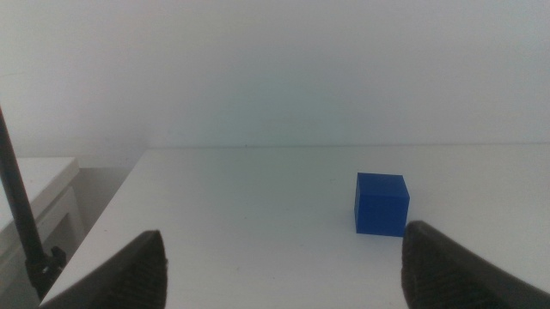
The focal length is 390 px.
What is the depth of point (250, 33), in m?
0.572
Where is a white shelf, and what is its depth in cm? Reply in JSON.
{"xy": [34, 184], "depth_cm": 54.1}
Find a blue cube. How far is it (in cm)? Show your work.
Position in the image: (380, 203)
Edge pixels: (379, 234), (384, 174)
Apparent size = √((384 - 379)² + (234 - 174)²) = 60 px
Real size ≈ 6.7 cm
Distance from the camera = focal length · real size / apparent size = 390 · 6.7 / 60 = 43.5 cm
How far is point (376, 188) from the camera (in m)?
0.419
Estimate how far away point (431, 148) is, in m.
0.635
